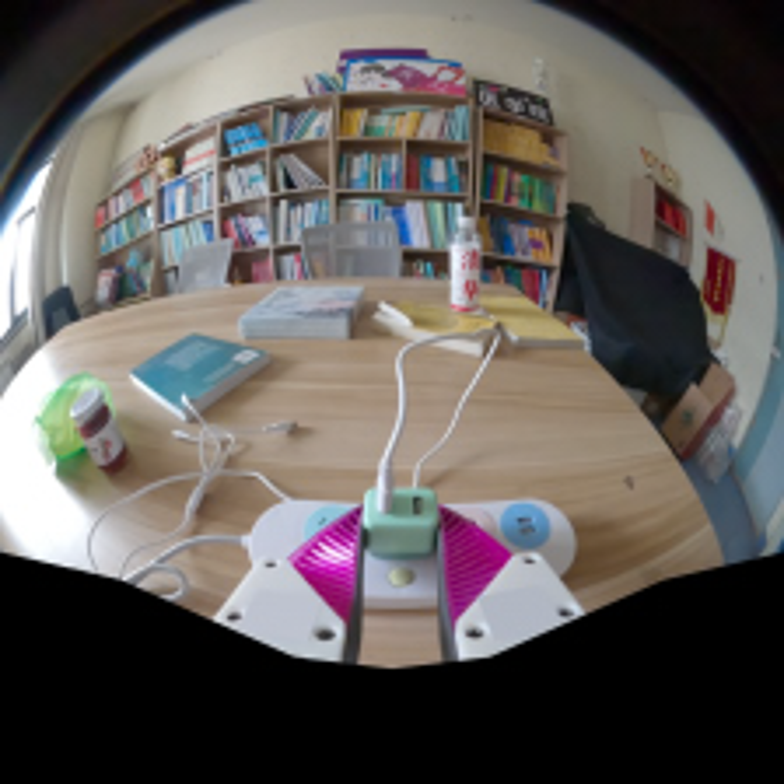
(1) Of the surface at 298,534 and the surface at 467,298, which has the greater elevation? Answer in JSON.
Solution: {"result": "surface at 467,298"}
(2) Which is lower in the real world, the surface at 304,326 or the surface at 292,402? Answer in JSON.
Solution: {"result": "surface at 292,402"}
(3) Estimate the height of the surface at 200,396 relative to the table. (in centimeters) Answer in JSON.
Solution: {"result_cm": 1.9}
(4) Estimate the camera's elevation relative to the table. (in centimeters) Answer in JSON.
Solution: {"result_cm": 22.0}
